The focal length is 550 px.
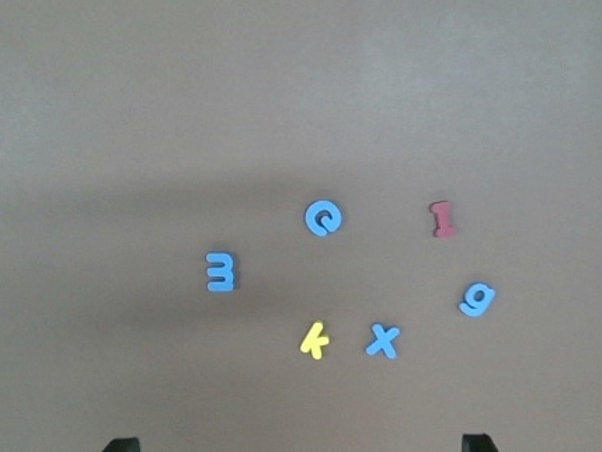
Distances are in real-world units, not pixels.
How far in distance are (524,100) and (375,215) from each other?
16.5 cm

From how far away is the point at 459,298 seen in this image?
1.644ft

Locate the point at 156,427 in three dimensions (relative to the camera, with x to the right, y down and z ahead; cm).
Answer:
(-14.4, 20.2, 54.5)

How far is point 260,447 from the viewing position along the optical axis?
0.542 meters

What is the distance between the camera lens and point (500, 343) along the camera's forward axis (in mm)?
506

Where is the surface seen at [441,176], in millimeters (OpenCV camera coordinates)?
(126, -45, 483)

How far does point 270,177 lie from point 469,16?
0.221 metres

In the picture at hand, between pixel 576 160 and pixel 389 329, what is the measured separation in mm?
229

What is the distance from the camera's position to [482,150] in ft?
1.563

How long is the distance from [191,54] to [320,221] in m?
0.183

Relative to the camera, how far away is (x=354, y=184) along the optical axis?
490mm

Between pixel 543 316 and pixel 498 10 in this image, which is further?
pixel 543 316

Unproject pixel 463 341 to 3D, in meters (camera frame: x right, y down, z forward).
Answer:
(0.156, 0.111, 0.508)

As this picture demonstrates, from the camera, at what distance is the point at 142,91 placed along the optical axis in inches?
19.28

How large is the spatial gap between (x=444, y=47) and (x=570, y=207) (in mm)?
184

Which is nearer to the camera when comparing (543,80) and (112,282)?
(543,80)

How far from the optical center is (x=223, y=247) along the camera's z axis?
0.509 m

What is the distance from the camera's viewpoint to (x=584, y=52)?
0.455 meters

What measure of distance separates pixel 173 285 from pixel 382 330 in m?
0.202

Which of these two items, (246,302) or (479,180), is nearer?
(479,180)

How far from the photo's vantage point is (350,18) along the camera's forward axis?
0.466m
